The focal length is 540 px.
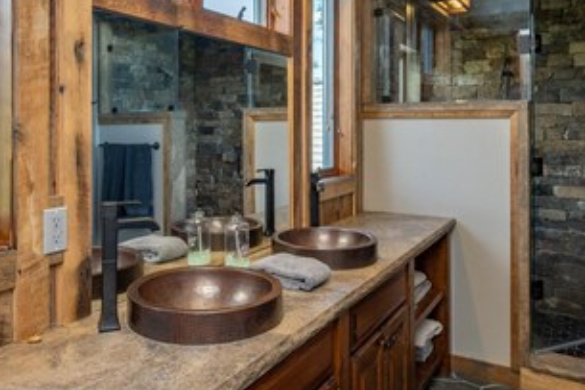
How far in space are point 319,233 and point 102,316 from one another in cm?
119

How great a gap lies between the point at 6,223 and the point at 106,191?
347 mm

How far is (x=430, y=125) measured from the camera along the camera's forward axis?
10.0 ft

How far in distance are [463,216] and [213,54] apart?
69.2 inches

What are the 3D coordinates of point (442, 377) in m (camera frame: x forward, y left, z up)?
(3.13, -0.78, -0.94)

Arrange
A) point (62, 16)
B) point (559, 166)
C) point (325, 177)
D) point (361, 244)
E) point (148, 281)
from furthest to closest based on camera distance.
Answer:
point (559, 166)
point (325, 177)
point (361, 244)
point (148, 281)
point (62, 16)

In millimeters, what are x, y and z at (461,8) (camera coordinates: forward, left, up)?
(3124, -989, 1107)

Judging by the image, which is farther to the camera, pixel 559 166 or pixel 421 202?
pixel 559 166

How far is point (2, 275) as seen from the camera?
3.93 feet

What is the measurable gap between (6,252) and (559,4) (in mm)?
3712

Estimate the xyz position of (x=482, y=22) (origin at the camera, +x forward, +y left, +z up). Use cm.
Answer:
(306, -108, 100)

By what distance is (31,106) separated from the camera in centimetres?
120

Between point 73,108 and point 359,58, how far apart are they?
6.84 ft

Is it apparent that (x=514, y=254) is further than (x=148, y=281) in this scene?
Yes

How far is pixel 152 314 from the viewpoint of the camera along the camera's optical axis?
129cm

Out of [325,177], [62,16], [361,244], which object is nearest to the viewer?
[62,16]

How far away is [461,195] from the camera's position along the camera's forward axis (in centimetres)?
304

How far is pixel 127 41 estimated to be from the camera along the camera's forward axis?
5.09ft

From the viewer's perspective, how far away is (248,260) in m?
1.98

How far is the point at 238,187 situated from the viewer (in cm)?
214

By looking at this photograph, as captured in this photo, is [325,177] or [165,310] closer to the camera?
[165,310]

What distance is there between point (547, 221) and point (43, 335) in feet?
11.3

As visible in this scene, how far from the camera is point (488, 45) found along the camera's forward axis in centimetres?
301
